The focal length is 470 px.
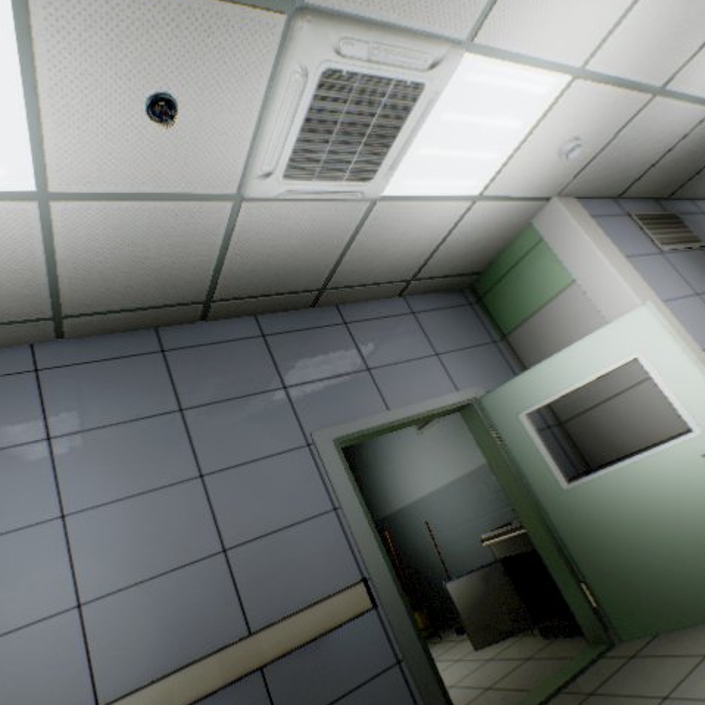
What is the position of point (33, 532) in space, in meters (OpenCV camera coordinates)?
(-1.76, 0.99, 2.43)

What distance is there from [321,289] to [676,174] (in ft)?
12.6

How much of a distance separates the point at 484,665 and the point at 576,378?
274cm

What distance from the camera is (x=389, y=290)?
14.9ft

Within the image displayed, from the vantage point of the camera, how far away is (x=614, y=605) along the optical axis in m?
3.65

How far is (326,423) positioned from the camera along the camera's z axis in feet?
11.9

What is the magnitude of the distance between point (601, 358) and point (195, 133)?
330cm

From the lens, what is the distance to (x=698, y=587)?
3402 millimetres

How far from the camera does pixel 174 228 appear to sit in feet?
8.73

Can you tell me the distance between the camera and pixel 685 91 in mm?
3815

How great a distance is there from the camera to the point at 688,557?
345cm

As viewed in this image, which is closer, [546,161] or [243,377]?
[243,377]

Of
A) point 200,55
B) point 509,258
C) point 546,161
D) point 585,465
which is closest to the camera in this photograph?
point 200,55

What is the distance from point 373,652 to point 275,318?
8.20 ft

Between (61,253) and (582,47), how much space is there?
321cm

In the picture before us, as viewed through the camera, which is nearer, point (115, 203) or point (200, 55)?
point (200, 55)

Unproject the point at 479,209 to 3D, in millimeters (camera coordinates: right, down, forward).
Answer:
(1013, -1165, 3983)

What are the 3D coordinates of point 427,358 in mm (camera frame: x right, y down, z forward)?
(676, 58, 4468)

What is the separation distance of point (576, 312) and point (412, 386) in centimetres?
160

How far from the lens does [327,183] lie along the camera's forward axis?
2832mm

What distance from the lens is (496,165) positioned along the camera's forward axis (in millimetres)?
3553

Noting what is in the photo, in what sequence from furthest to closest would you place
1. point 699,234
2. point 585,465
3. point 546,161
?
1. point 699,234
2. point 585,465
3. point 546,161

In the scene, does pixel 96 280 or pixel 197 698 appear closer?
pixel 197 698
